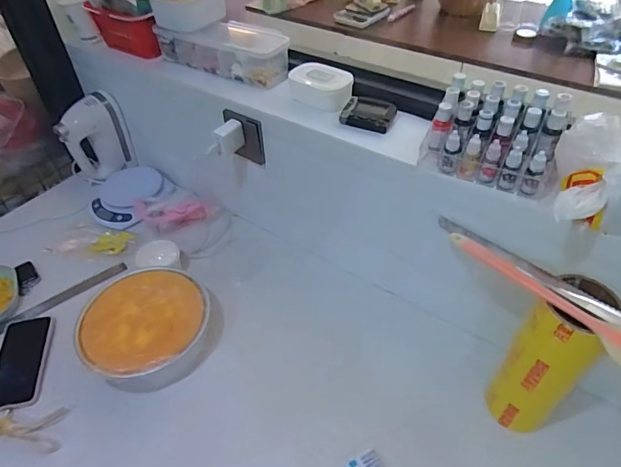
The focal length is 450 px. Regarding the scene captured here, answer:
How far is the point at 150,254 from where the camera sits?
0.848m

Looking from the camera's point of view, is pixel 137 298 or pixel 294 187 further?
pixel 294 187

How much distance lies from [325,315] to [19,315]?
57.4 centimetres

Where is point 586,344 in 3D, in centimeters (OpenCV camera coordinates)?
(29.9, 12.0, 48.5)

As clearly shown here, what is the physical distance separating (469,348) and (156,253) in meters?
0.591

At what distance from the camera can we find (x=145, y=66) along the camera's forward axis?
34.43 inches

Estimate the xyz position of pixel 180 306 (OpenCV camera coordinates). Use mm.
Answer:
(-216, 121, 739)

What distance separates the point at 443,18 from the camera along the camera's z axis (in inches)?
59.93

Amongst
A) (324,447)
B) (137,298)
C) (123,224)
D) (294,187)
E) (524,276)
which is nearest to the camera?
(524,276)

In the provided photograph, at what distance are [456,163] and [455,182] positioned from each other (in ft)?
0.121

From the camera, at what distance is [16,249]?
3.040 ft

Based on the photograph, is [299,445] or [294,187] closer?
[299,445]

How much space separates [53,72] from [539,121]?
925 millimetres

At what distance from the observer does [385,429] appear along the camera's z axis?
67.8 centimetres

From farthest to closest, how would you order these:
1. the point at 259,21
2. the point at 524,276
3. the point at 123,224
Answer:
the point at 259,21 > the point at 123,224 > the point at 524,276

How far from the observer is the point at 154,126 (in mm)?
976

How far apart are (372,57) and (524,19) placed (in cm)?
47.1

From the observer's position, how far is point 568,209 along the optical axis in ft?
1.559

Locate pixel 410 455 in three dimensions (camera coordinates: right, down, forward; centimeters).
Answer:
(14.3, 31.7, 63.9)

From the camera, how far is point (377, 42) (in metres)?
1.474

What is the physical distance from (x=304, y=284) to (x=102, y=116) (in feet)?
1.848

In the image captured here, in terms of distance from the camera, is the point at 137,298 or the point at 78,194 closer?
the point at 137,298

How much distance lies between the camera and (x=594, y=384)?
68.5cm
